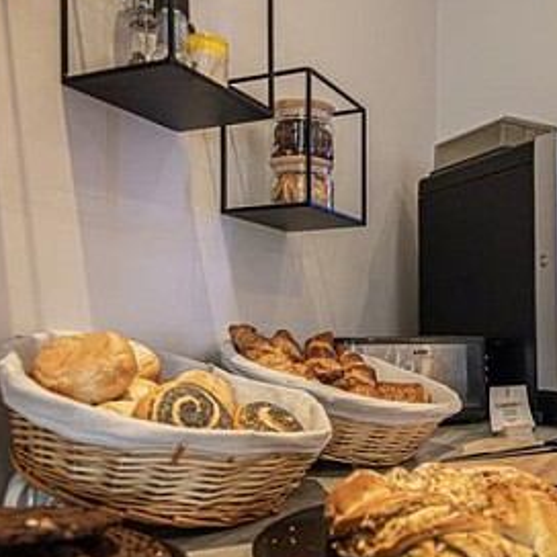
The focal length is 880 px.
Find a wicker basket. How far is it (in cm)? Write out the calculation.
Position in the image: (154, 451)
Edges: (11, 431), (306, 472)
Span in pixels = √((306 - 11)² + (472 - 431)²) = 298 px
Physical span ≈ 22.8 cm
Depth = focal length · physical span / span in pixels = 880 · 22.8 / 298 = 67.3 cm
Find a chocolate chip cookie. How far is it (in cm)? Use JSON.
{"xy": [19, 525], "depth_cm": 50.8}
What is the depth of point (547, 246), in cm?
135.6
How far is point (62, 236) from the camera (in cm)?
86.1
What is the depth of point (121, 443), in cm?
63.5
